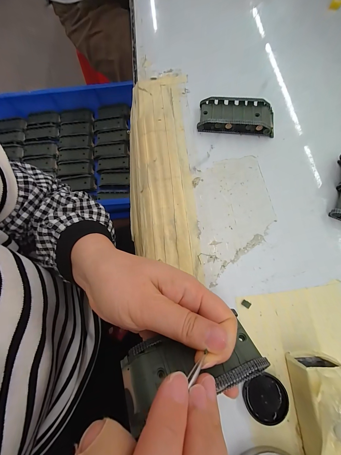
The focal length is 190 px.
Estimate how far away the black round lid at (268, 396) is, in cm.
16.7
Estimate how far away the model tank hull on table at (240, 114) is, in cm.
25.6
